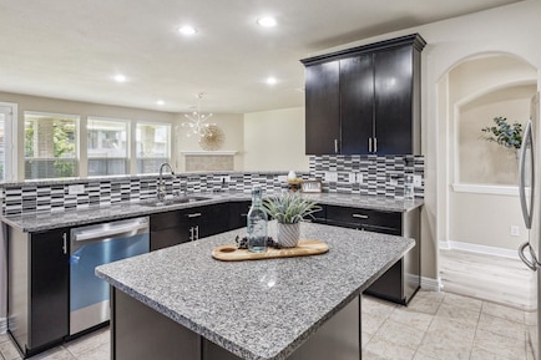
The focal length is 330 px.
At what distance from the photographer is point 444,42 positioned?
9.86 ft

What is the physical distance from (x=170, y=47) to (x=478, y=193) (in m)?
4.33

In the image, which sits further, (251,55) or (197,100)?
(197,100)

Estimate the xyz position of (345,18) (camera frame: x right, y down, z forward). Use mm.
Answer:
(692, -1496, 2901)

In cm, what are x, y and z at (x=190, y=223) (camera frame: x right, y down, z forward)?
(-78, 40, 325)

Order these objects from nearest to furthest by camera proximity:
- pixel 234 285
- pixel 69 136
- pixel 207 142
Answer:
pixel 234 285 → pixel 69 136 → pixel 207 142

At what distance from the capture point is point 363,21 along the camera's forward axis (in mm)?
2986

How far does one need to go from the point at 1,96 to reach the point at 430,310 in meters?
7.75

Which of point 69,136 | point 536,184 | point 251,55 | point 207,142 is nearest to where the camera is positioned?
point 536,184

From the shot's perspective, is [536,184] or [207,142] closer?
[536,184]

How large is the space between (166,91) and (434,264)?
5.38 m

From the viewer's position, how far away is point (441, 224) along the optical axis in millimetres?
4631

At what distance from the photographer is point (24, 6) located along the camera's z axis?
8.57 feet

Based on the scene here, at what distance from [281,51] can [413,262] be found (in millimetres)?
2727

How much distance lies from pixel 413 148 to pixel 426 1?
1255mm

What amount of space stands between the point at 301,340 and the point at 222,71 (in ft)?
14.9

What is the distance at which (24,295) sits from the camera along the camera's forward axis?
229cm

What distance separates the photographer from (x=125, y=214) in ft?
8.65

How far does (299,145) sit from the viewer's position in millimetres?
8587

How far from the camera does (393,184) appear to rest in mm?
3508

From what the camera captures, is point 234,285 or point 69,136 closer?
point 234,285

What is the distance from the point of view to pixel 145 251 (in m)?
2.85

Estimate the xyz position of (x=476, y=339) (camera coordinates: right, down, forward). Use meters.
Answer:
(1.48, 1.13, 2.50)
